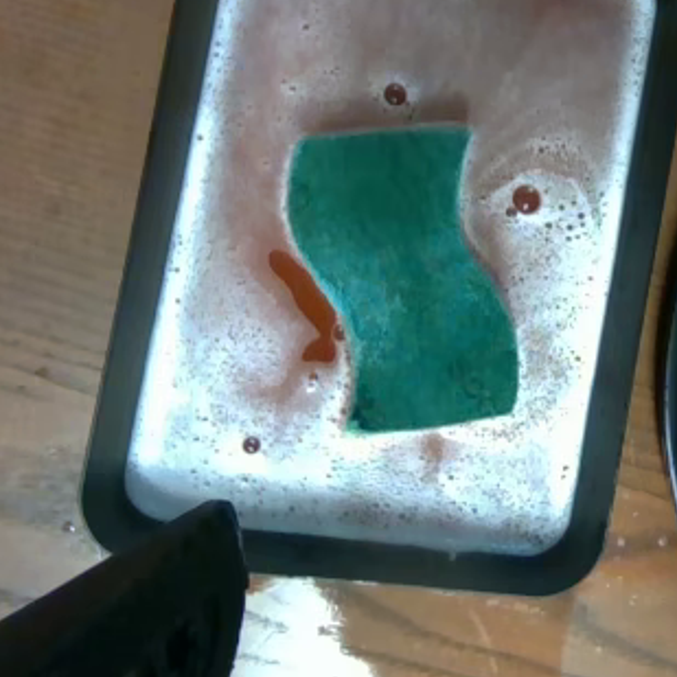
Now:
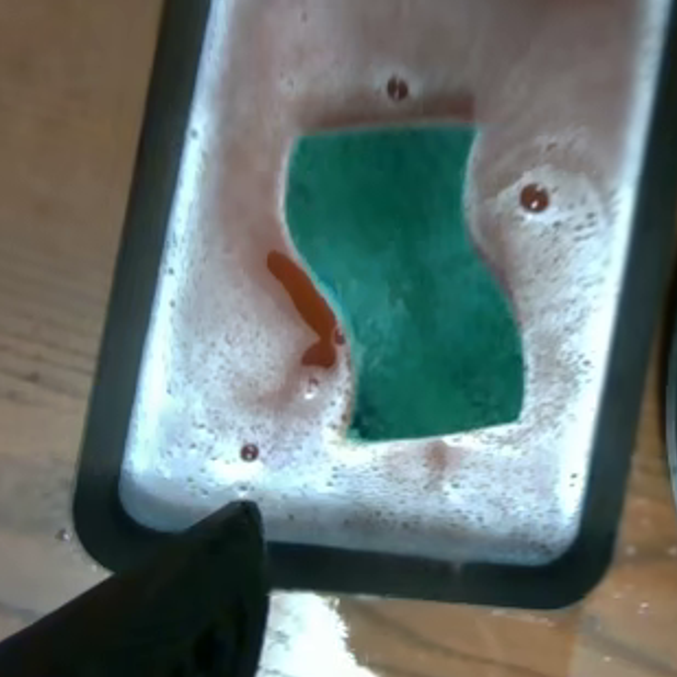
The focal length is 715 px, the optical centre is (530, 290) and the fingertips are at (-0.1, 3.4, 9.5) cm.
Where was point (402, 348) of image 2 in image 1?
[399, 343]
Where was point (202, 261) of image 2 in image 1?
[207, 259]
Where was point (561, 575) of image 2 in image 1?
[552, 564]
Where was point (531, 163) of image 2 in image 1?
[523, 166]
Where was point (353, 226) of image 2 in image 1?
[353, 225]
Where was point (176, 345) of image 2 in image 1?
[181, 340]
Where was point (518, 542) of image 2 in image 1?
[511, 532]
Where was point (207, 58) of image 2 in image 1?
[213, 63]
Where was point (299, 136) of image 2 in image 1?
[301, 139]
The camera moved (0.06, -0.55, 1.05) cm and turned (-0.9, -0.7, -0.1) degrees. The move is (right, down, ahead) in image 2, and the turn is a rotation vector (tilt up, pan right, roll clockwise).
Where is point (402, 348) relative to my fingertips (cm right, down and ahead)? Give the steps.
Same point in image 1: (399, 343)
Lens distortion: small
Corrected for the turn = (399, 343) rotated by (0.9, 0.7, 0.1) degrees = (408, 331)
Shift in y = 331 - 348 = -17 px
Pixels from centre = 331 - 290 = 41 px
Depth = (focal length · move down - pixels from centre · move ahead) / shift = (715 · (-0.55) - 41 · 1.05) / (-17) = (-393.25 - 43.05) / (-17) = -436.3 / (-17) = 25.7 cm
Right of the camera = (x - centre x) · depth / focal length = (402 - 530) · 25.7 / 715 = -4.6 cm
Down from the camera = (y - centre y) · depth / focal length = (348 - 290) · 25.7 / 715 = 2.1 cm
Offset = (right, down, depth) - fingertips = (-4.6, 2.1, 25.7) - (-0.1, 3.4, 9.5) = (-4.5, -1.3, 16.2) cm
Is that point where the fingertips would close? no
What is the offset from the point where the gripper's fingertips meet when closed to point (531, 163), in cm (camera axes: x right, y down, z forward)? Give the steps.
Same point in image 1: (523, 166)
Lens distortion: small
Corrected for the turn = (523, 166) rotated by (0.9, 0.7, 0.1) degrees = (532, 154)
Shift in y = 154 - 163 = -9 px, too small to triangulate
Depth ≈ 28.7 cm
Right of the camera = (x - centre x) · depth / focal length = (531 - 530) · 28.7 / 715 = 0.0 cm
Down from the camera = (y - centre y) · depth / focal length = (163 - 290) · 28.7 / 715 = -5.1 cm
Offset = (right, down, depth) - fingertips = (0.0, -5.1, 28.7) - (-0.1, 3.4, 9.5) = (0.1, -8.5, 19.2) cm
Is that point where the fingertips would close? no
